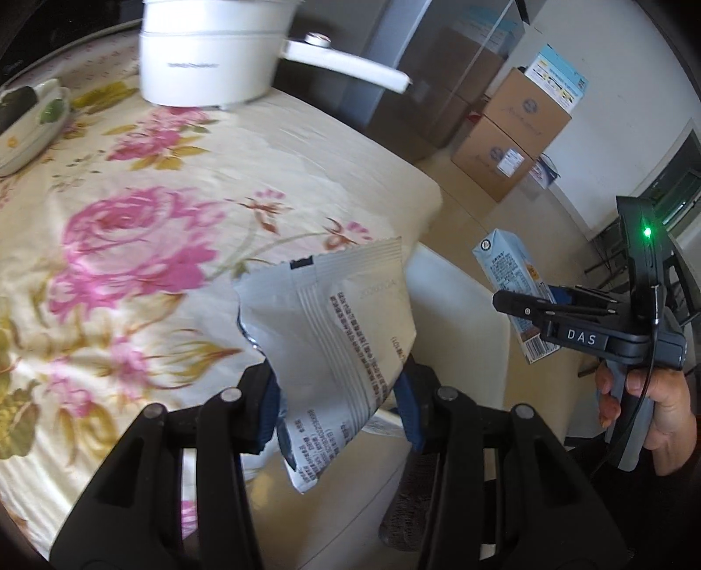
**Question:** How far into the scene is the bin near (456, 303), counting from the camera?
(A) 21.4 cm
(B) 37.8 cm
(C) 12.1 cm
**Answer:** (B)

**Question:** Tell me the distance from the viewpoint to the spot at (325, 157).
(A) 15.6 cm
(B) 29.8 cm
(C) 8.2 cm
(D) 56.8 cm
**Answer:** (B)

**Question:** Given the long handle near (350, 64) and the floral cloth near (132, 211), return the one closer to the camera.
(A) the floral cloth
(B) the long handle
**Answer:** (A)

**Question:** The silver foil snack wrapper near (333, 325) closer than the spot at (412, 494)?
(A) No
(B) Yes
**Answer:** (B)

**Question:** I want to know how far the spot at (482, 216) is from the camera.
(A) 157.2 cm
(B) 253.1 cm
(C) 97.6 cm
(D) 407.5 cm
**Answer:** (C)

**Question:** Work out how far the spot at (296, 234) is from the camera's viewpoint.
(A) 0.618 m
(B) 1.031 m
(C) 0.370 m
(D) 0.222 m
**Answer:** (D)

